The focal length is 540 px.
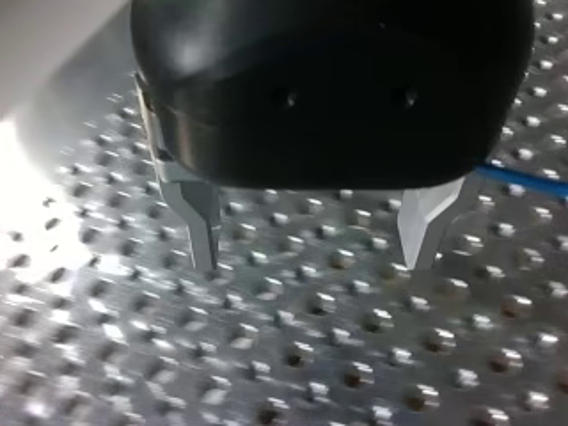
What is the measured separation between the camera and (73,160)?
25.1cm

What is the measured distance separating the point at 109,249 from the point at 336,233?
0.091 m

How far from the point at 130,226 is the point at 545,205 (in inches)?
6.35

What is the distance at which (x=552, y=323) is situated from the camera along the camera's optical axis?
6.80 inches

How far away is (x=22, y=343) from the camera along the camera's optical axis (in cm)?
19.1

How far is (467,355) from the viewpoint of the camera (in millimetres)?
169

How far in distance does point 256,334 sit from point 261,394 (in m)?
0.021

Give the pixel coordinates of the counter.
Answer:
(157,373)

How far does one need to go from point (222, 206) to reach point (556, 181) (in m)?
0.128

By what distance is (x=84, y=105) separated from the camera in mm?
278

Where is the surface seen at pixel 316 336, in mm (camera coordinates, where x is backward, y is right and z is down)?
(-179, 11, 41)

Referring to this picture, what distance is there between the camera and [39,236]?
8.78 inches

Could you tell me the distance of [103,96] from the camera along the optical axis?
281mm

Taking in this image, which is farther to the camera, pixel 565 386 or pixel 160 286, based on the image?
pixel 160 286

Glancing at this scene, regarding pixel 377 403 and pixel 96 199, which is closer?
pixel 377 403

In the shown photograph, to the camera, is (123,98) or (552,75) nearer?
(552,75)

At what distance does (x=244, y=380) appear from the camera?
17.2cm

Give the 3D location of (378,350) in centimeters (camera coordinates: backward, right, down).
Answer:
(-17.3, 3.1, 4.4)
